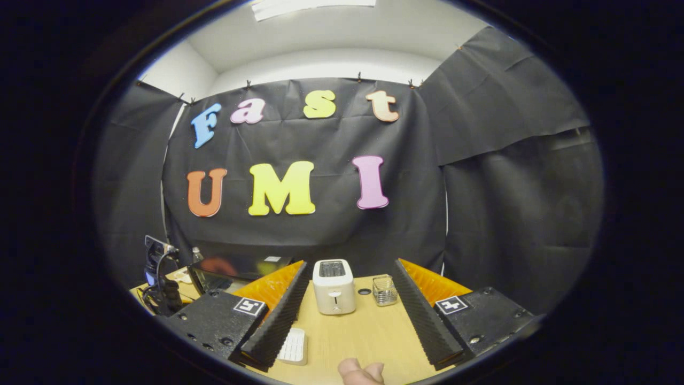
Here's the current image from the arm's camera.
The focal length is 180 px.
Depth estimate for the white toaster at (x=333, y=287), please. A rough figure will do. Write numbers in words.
forty-four centimetres
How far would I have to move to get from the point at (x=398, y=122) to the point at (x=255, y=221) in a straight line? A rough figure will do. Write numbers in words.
one hundred three centimetres
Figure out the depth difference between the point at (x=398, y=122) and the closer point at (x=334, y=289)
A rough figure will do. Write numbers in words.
forty-seven centimetres
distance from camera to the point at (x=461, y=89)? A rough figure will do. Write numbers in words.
fifty-five centimetres
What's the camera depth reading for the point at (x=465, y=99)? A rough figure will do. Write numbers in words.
fifty-five centimetres
